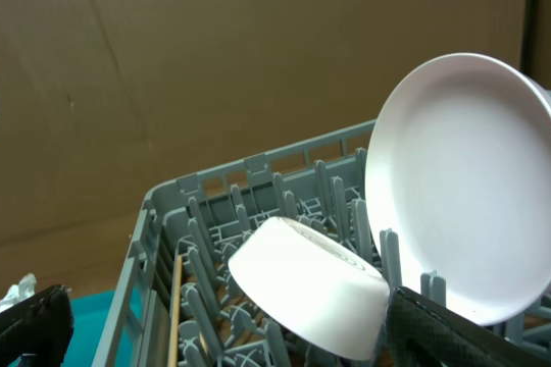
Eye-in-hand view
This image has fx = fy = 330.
Question: whats the distance gripper tips -> the rack near (159, 204)
(in centimeters)
Answer: 34.7 centimetres

Question: I need to know whether the plate near (465, 184) is less than 40 centimetres from the hand's fingertips.
Answer: Yes

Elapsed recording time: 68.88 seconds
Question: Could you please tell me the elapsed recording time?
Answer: 68.88 seconds

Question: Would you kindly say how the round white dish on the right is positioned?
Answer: Propped up on its edge

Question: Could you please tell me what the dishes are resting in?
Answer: The dishes are resting in a grey plastic dish rack with upright prongs.

Question: Does the end effector have to travel left to line up with the point near (16, 291)?
Answer: Yes

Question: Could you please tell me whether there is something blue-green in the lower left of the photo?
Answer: Yes, there is something blue-green in the lower left.

